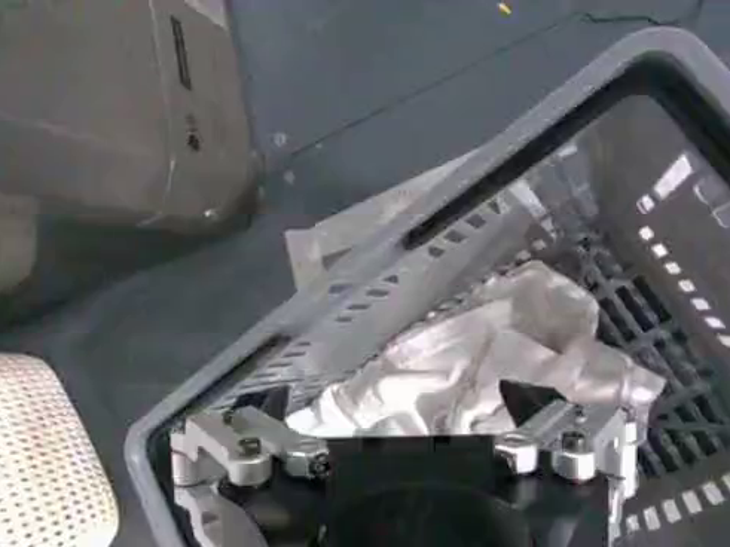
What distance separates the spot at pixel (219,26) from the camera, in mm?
570
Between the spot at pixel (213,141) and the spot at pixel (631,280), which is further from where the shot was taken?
spot at pixel (213,141)
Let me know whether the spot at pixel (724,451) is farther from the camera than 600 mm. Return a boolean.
false
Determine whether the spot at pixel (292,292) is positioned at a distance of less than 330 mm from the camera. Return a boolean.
false
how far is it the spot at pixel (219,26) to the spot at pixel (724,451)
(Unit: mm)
642
